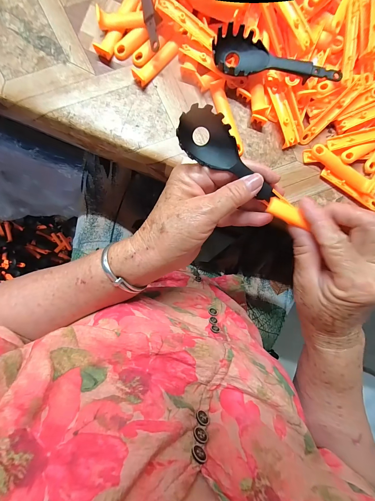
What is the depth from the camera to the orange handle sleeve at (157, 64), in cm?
23.6
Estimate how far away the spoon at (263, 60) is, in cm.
23.0
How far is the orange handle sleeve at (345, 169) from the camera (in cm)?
25.2
